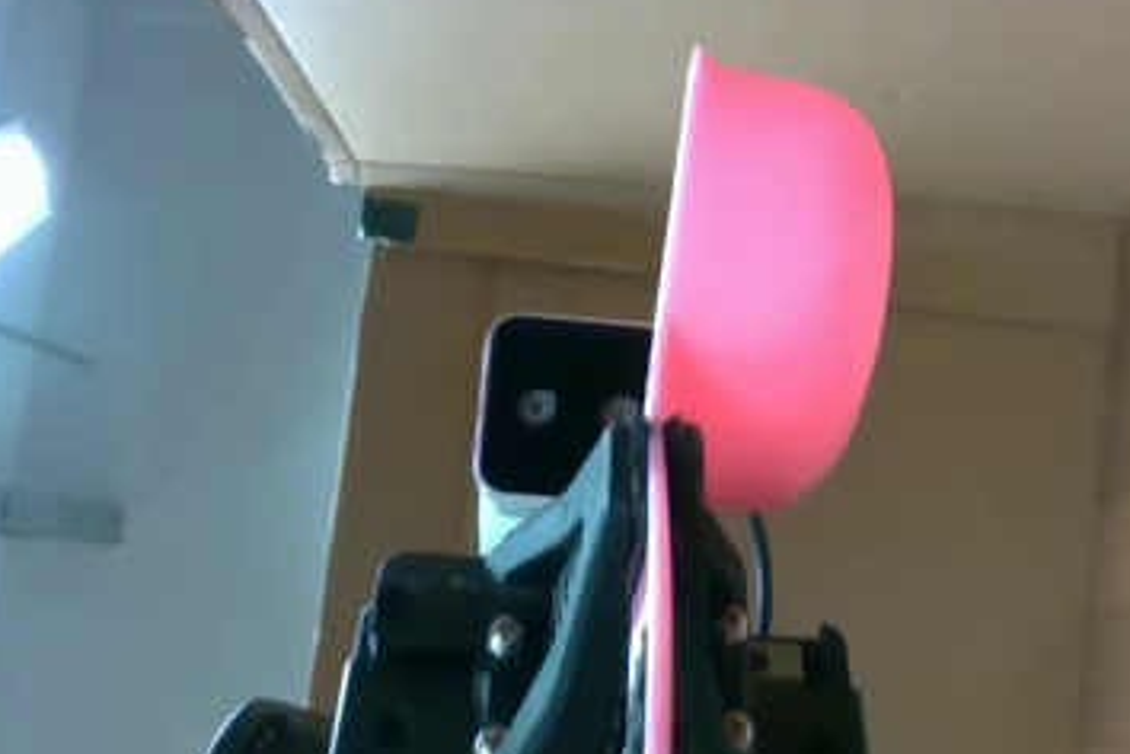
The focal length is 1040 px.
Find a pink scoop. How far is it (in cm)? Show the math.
Position in the image: (777, 263)
Edge pixels: (743, 506), (801, 84)
Apparent size = √((801 - 743)² + (506 - 84)²) = 426 px
Actual size ≈ 6.5 cm
Distance from the camera = focal length × actual size / apparent size = 1040 × 6.5 / 426 = 15.9 cm
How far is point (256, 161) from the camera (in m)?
2.471
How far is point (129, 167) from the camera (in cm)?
250.2
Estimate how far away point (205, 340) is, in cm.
246.4
